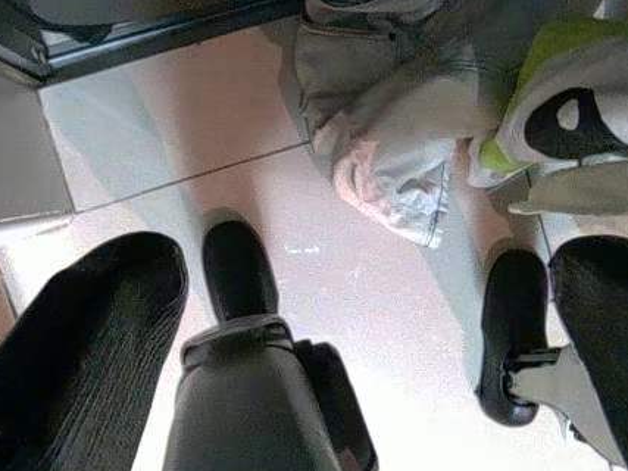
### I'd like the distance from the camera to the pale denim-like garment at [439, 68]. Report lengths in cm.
50.9 centimetres

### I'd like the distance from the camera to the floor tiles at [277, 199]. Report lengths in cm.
62.6 centimetres

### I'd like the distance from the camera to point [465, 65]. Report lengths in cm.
50.2 centimetres

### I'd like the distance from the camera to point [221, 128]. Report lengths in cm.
61.3 centimetres

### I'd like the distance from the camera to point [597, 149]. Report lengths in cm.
36.5 centimetres

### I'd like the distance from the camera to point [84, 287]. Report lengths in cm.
7.8 centimetres

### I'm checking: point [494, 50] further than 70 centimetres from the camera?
No

